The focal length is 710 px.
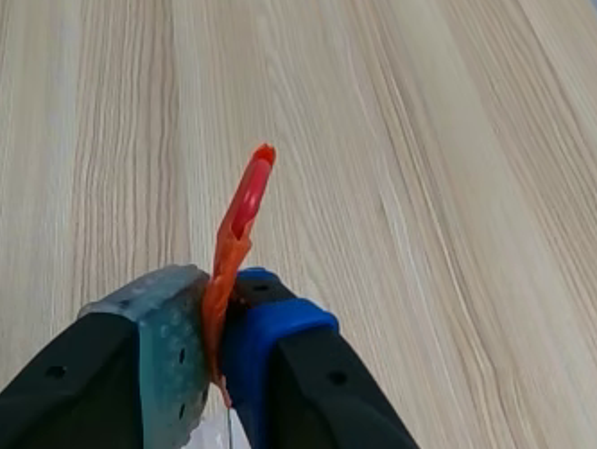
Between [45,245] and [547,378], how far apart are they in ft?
1.112

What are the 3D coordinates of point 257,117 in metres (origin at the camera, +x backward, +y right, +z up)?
(-0.564, -0.033, 0.084)

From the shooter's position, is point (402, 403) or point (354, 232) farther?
point (354, 232)

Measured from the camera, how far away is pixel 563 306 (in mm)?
464

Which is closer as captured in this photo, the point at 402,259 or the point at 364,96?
the point at 402,259

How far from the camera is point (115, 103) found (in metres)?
0.566

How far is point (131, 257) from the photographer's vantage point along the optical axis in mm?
472

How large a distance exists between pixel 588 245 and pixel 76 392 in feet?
1.559

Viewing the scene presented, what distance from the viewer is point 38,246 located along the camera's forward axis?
1.554 feet

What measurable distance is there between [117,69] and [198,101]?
0.079 m

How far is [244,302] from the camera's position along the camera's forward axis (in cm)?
11.6

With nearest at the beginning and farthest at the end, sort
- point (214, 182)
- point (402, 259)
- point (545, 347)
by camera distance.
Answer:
point (545, 347) → point (402, 259) → point (214, 182)

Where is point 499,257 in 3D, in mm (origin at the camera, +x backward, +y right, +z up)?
(-487, 138, -23)

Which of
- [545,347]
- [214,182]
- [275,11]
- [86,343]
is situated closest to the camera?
[86,343]

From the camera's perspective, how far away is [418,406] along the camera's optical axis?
414mm

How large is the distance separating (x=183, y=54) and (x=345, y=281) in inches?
10.33

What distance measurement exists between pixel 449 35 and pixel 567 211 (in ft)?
0.697

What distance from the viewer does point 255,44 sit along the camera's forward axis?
0.621 m

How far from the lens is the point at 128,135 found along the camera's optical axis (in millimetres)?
545

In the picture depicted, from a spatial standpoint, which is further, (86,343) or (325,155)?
(325,155)

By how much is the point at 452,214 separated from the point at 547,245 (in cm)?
6.9

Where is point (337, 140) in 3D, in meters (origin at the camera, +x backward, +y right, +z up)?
(-0.552, 0.030, 0.064)

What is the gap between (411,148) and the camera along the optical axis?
0.551 meters
